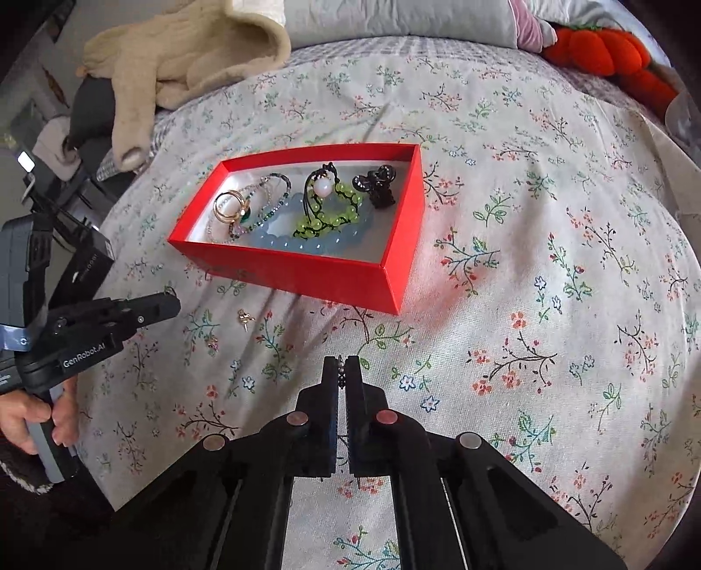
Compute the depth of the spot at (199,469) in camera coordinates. about 53 millimetres
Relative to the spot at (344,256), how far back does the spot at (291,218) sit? about 25 millimetres
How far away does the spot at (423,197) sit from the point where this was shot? about 174 millimetres
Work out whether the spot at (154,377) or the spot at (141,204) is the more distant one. the spot at (141,204)
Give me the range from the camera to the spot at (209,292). about 217 millimetres
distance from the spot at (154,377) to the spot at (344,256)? about 197 millimetres
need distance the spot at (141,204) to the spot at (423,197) about 432 millimetres
